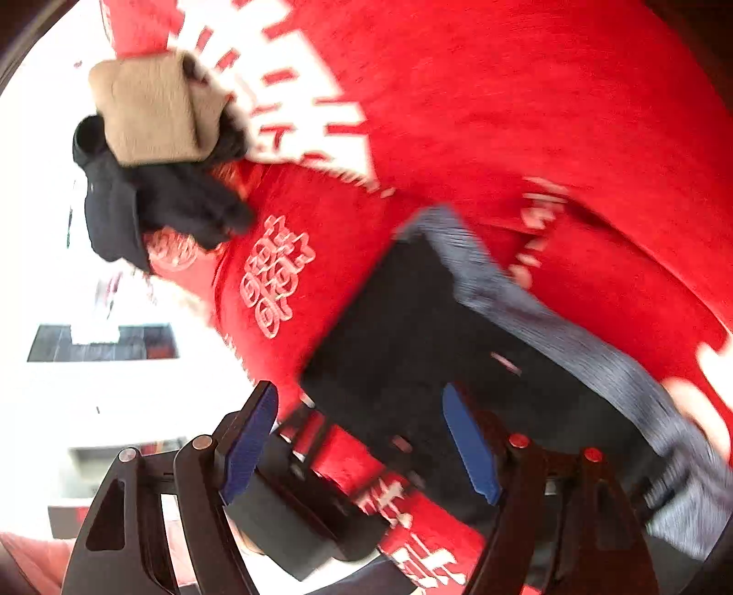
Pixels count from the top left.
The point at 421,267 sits 28.5cm from the camera.
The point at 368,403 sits 30.4cm from the camera.
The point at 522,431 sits 20.0cm from the camera.
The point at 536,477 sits 5.8cm from the camera.
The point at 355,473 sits 34.1cm from the camera.
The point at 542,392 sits 19.5cm from the camera.
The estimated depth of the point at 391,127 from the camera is 22.5cm.
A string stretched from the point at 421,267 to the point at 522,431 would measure 18.8cm.
